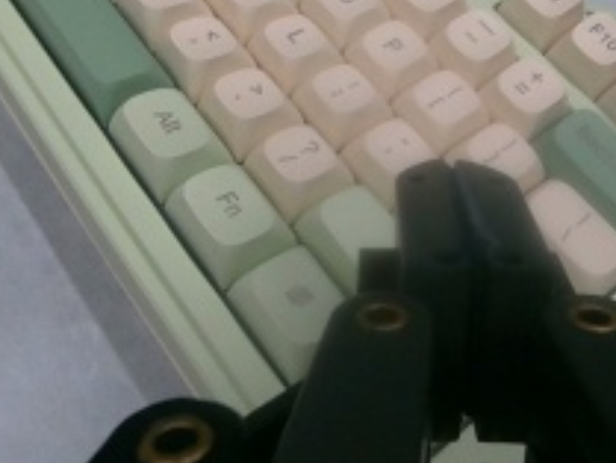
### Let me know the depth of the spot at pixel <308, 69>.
roughly 15 cm

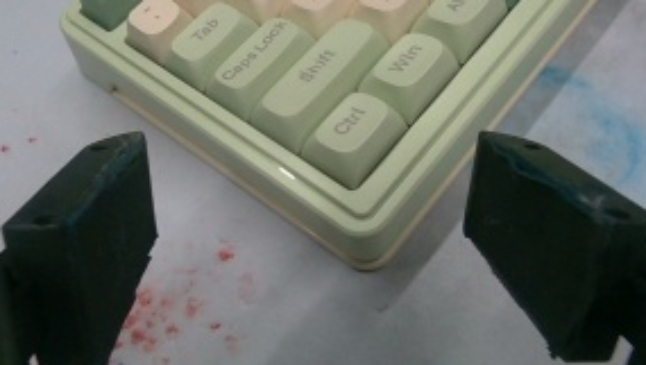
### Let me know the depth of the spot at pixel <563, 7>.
roughly 14 cm

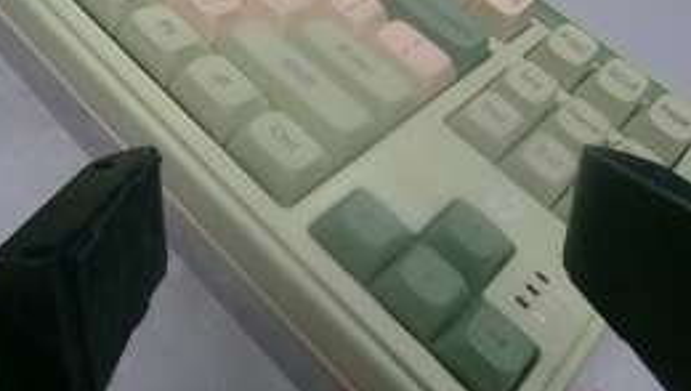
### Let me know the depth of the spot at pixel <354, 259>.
roughly 13 cm

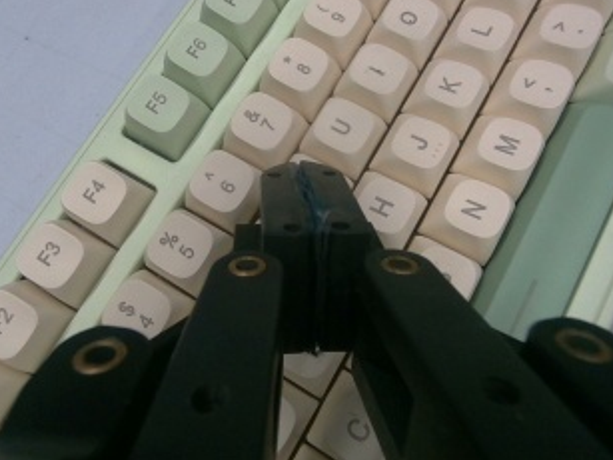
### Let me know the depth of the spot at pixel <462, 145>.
roughly 12 cm

